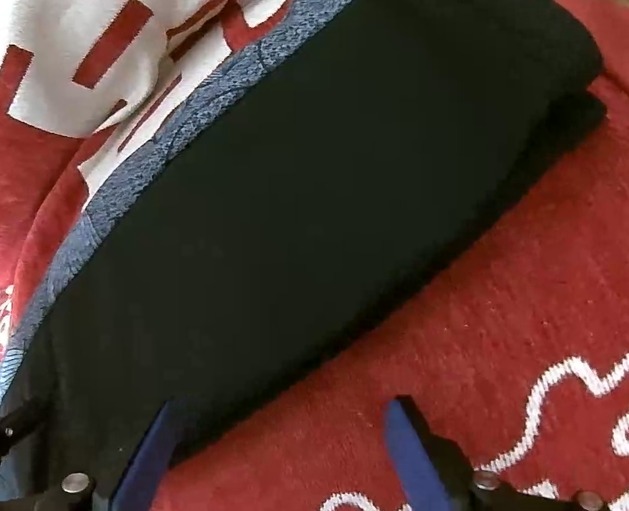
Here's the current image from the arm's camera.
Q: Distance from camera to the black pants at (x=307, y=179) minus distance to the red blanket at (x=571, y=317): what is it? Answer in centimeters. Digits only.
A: 4.7
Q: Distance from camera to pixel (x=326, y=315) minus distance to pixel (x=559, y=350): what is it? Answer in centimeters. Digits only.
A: 3.6
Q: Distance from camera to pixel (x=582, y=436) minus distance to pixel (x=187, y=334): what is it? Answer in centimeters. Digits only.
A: -7.4
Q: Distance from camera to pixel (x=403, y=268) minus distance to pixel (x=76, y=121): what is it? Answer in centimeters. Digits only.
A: -11.3
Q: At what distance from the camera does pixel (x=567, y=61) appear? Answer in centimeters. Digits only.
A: 10.0
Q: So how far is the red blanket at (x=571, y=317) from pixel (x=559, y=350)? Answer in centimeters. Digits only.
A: 1.1
